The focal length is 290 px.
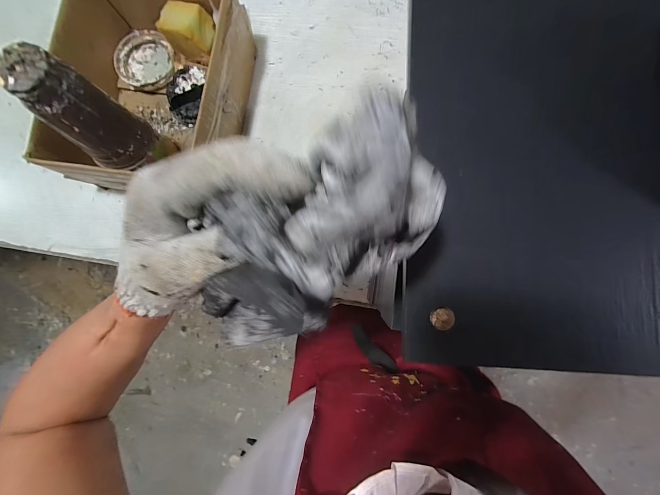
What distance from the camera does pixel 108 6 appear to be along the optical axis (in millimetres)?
497

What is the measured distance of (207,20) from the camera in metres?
0.476

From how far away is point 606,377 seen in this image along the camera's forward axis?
1180 mm

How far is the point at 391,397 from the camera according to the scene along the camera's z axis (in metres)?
0.281

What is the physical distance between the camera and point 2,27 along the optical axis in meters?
0.579

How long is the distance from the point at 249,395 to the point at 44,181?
112.3 cm

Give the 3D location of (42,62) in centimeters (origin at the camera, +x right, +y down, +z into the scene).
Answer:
(-29.5, -19.0, 29.8)

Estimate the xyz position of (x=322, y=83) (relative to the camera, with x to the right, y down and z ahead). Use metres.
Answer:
(-0.014, -0.300, 0.532)

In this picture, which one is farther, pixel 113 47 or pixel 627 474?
pixel 627 474

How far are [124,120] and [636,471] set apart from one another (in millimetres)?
1996

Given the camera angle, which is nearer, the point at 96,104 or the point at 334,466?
the point at 334,466

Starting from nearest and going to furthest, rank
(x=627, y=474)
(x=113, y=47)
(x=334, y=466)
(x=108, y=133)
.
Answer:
1. (x=334, y=466)
2. (x=108, y=133)
3. (x=113, y=47)
4. (x=627, y=474)

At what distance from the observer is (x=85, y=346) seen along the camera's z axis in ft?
0.704

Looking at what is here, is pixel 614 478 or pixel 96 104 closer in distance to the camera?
pixel 96 104

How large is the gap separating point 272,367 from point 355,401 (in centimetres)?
117.3

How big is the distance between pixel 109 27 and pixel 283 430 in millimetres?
690

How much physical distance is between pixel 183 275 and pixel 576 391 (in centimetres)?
162.4

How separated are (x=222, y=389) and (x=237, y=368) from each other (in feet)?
0.383

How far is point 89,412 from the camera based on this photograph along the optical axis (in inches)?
9.52

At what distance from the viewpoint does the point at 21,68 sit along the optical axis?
29.2cm

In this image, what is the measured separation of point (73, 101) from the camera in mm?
327

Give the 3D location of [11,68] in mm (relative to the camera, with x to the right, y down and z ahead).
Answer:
(-318, -178, 290)

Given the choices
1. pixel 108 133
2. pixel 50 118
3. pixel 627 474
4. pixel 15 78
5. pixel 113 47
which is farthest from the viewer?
pixel 627 474
